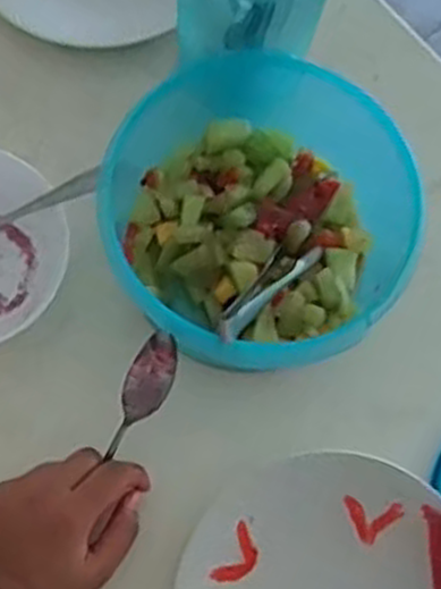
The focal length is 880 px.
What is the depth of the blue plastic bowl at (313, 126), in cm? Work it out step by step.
Edge pixels: (96, 209), (424, 209)
Physical size ≈ 22.0 cm
Apparent size = 424 - 96 = 328 px
Depth = focal length * physical size / apparent size = 880 * 22.0 / 328 = 59.0 cm
